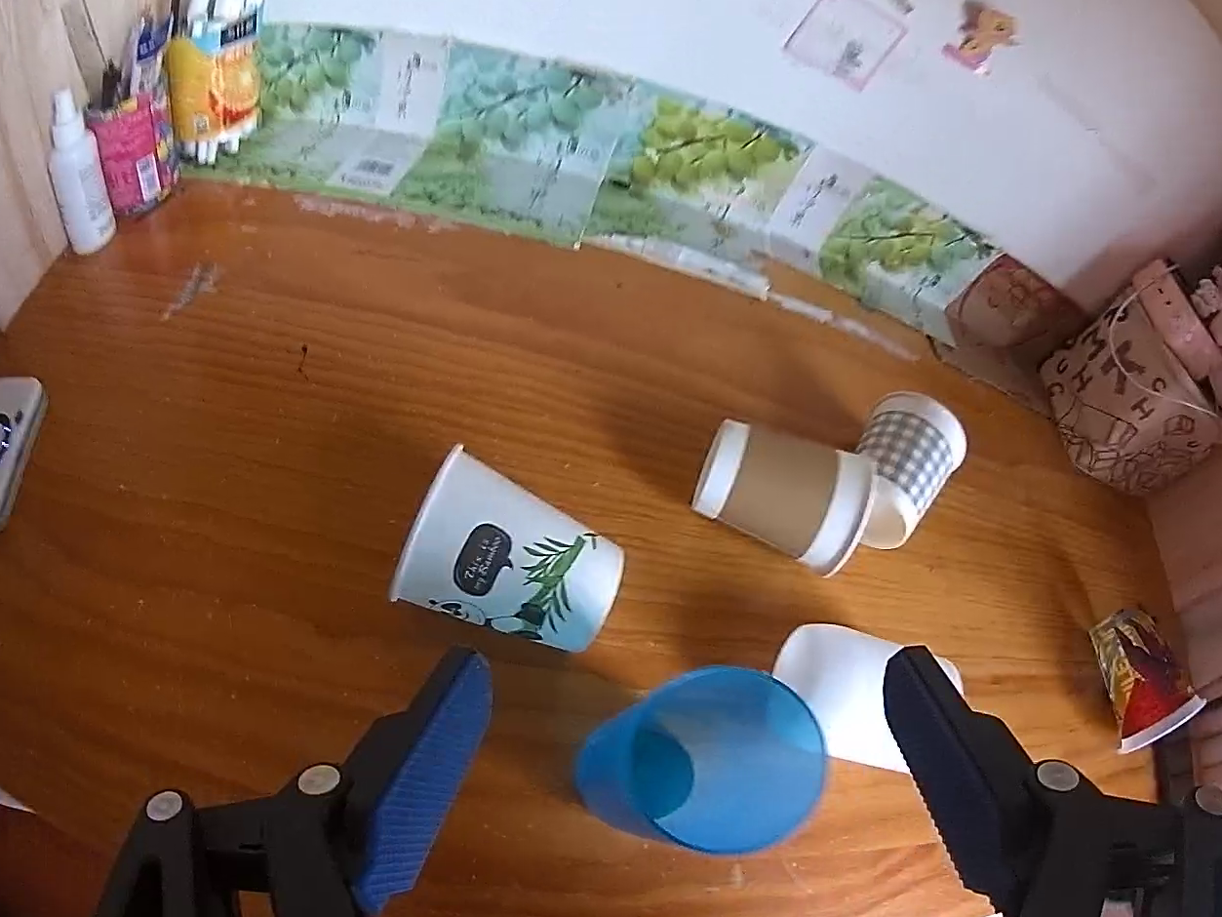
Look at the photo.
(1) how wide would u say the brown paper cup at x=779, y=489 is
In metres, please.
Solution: 0.058 m
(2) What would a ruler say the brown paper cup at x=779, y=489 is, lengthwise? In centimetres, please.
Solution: 8.8 cm
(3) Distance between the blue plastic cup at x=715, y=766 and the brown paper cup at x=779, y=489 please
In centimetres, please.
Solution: 13.9 cm
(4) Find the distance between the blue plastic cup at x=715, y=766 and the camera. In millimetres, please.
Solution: 247 mm
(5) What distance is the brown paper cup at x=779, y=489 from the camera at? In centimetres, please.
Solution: 30.0 cm
